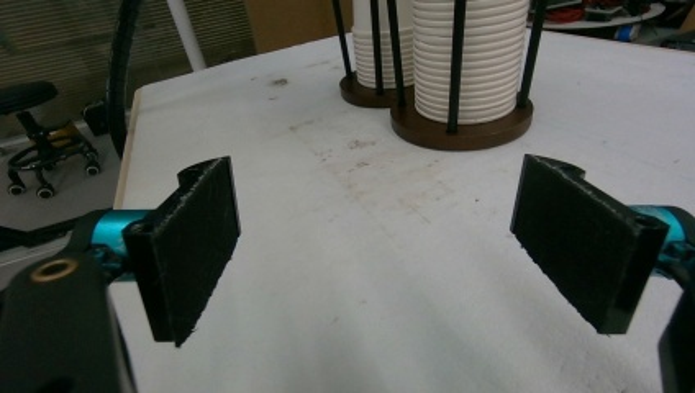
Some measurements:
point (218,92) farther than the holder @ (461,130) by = 198 mm
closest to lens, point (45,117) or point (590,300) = Point (590,300)
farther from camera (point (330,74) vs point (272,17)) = Point (272,17)
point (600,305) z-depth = 73 mm
